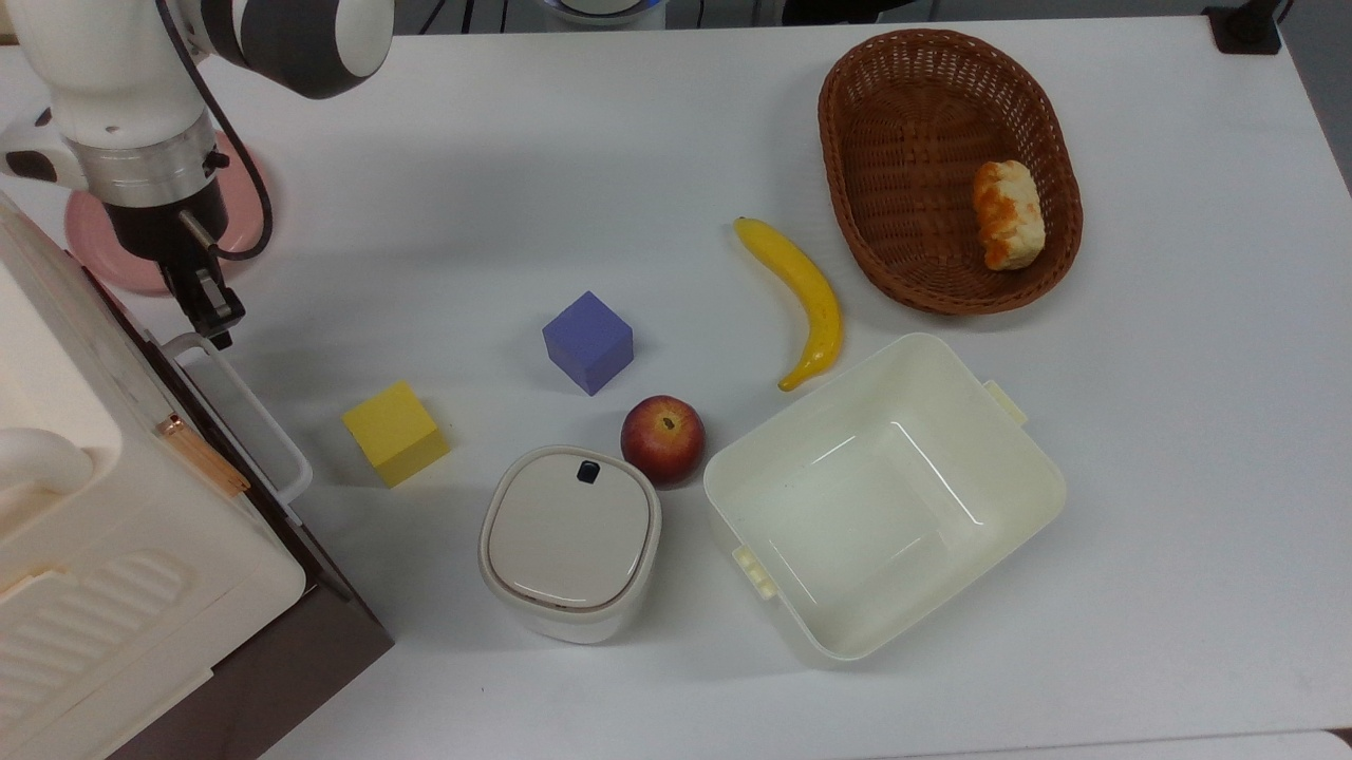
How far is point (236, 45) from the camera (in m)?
0.580
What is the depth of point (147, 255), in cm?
64.6
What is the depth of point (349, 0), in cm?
56.2
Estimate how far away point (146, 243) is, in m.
0.636
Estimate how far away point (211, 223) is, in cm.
65.4
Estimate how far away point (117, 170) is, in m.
0.580
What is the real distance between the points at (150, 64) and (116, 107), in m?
0.034
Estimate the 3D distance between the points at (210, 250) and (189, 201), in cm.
4.4
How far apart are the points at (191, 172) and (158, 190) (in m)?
0.023
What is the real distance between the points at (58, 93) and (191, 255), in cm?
13.8
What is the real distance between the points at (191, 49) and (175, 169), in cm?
7.9
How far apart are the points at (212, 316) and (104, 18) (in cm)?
22.5
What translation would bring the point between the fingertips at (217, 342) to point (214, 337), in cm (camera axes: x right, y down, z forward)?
1.0, -0.3, -2.4
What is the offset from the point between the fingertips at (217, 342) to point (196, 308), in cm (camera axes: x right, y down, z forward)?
1.2, -2.3, -5.6
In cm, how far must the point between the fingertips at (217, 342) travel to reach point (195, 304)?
6.8
